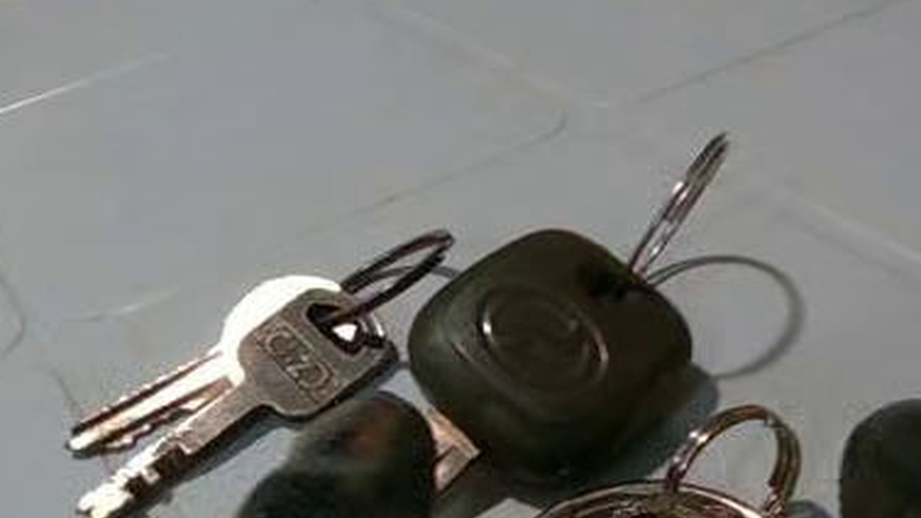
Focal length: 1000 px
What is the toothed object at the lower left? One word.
Key
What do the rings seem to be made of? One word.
Metal
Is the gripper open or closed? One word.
Open
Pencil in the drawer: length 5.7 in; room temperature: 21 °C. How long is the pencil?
The pencil is 5.7 in long.
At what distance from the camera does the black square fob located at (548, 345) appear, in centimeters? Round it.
13
